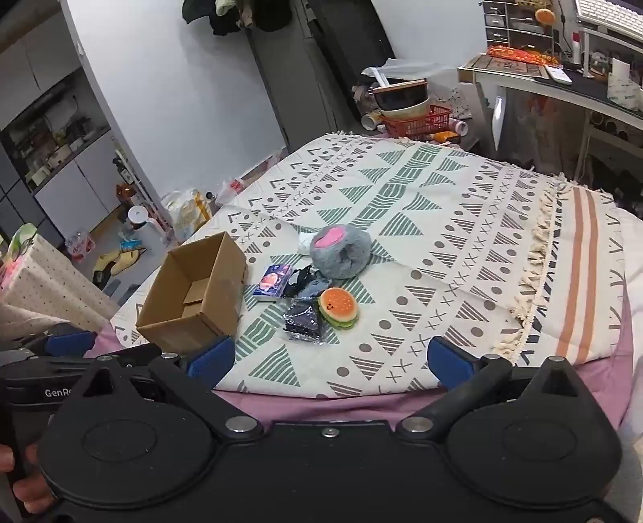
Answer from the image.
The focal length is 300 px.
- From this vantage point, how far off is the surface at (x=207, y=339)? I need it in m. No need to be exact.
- The depth is 0.42 meters.
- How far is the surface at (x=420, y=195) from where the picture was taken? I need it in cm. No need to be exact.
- The camera is 57 centimeters from the surface at (x=420, y=195).
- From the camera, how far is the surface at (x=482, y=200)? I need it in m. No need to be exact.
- Roughly 0.51 meters from the viewpoint.
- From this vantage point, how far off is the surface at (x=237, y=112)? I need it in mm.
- About 1526 millimeters.
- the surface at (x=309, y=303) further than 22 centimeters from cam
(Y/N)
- Y
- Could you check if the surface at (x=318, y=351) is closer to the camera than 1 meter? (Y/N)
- Y
